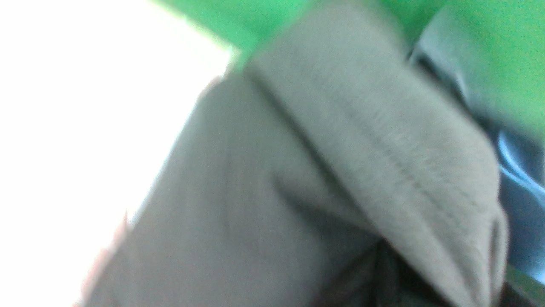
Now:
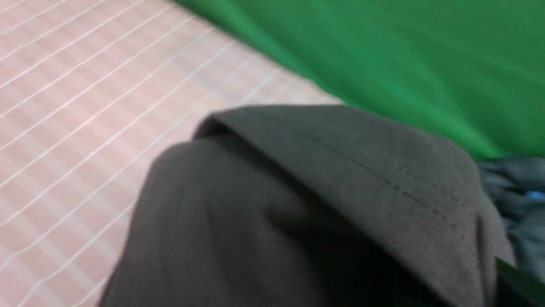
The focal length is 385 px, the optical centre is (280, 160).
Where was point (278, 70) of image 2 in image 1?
out of view
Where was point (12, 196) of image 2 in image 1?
out of view
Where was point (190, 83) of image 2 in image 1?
out of view
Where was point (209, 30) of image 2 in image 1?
out of view
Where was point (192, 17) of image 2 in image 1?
out of view
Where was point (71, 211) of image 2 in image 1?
out of view
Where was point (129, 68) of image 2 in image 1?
out of view
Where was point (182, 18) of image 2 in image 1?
out of view
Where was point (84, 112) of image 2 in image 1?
out of view
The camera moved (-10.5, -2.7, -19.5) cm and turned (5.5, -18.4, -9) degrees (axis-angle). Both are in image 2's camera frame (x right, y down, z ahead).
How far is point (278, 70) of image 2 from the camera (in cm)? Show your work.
Match in image 1: out of view, so can't triangulate
Depth by eye ≈ 62.1 cm
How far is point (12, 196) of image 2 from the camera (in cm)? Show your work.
Match in image 1: out of view, so can't triangulate
Depth by eye ≈ 47.8 cm
